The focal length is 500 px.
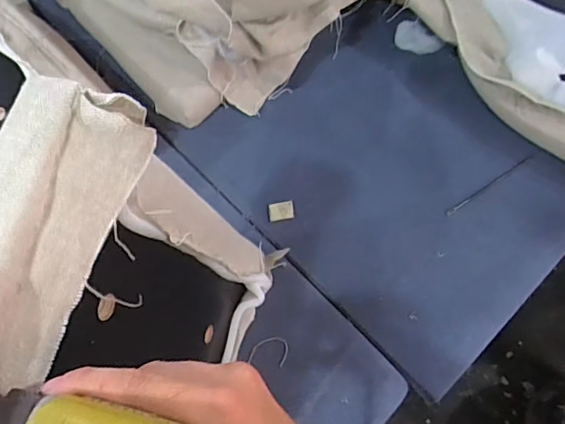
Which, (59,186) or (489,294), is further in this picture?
(489,294)

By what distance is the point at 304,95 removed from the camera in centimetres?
81.8

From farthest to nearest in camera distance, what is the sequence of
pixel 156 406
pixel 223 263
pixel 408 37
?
1. pixel 408 37
2. pixel 223 263
3. pixel 156 406

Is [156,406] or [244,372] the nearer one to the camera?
[156,406]

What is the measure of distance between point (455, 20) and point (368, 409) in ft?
1.893

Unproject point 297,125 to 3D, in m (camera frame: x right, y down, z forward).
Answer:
(0.024, -0.138, 0.801)

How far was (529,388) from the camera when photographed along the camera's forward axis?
1348 mm

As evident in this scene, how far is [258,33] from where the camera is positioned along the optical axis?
695 mm

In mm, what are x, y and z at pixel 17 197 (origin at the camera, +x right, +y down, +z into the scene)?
(-149, -8, 281)

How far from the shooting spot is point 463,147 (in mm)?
782

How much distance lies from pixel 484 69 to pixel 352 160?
0.762ft

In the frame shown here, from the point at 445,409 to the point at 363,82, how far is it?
0.956 meters

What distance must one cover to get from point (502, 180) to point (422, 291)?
216 millimetres

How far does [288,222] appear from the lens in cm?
74.6

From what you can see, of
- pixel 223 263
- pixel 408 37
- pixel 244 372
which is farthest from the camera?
pixel 408 37

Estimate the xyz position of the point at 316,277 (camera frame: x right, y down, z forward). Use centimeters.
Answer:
(4.9, 9.4, 72.3)

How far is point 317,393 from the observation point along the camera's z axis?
666 millimetres

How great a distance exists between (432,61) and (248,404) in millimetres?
715

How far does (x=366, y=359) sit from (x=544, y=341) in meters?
0.905

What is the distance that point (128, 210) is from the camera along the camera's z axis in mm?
370

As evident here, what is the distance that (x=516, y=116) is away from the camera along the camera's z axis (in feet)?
2.461

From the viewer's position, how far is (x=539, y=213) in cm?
74.2

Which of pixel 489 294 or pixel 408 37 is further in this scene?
pixel 408 37
